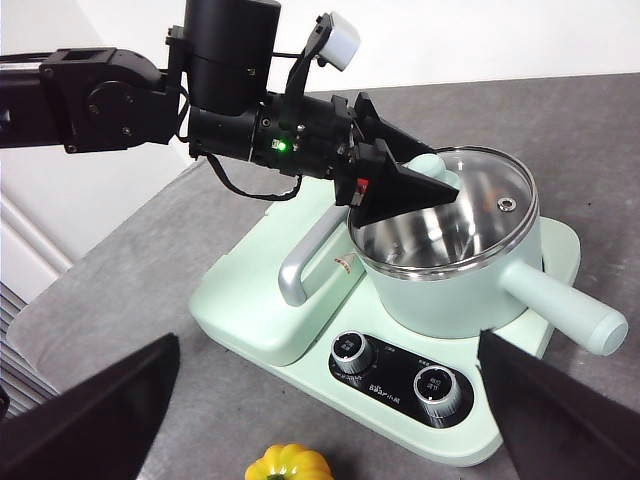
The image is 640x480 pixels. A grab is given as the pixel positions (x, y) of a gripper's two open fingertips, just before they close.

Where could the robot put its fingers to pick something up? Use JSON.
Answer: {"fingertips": [[406, 407], [472, 381]]}

